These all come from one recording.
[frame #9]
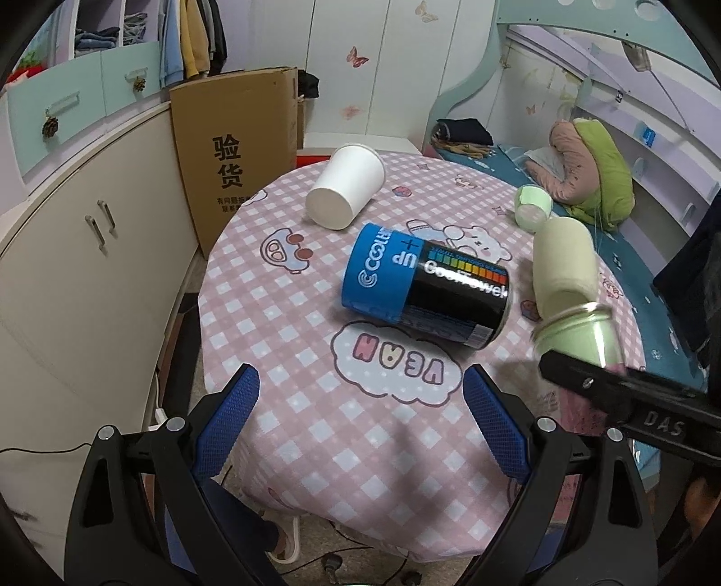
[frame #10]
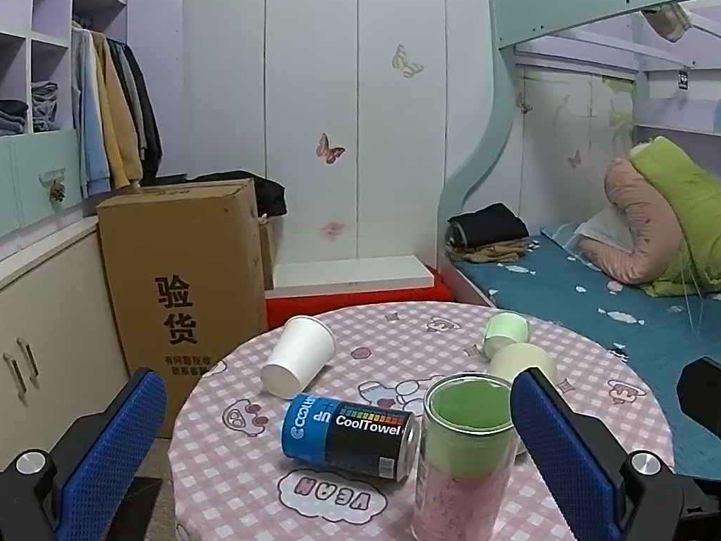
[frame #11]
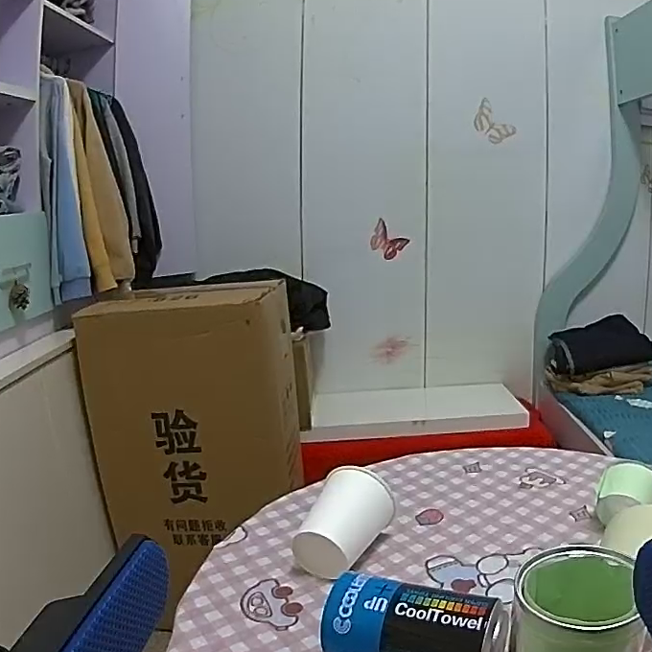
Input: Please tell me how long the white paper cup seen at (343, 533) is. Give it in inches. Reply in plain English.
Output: It measures roughly 4.2 in.
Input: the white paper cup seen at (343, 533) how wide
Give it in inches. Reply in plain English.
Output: Around 2.4 in, I'd say.
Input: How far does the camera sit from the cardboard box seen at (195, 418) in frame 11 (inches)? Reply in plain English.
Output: 46.4 in, roughly.
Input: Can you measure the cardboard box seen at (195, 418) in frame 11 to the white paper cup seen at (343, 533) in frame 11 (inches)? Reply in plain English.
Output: It comes to 31.8 in.
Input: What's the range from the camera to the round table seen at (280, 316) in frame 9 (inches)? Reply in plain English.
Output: 8.1 in.
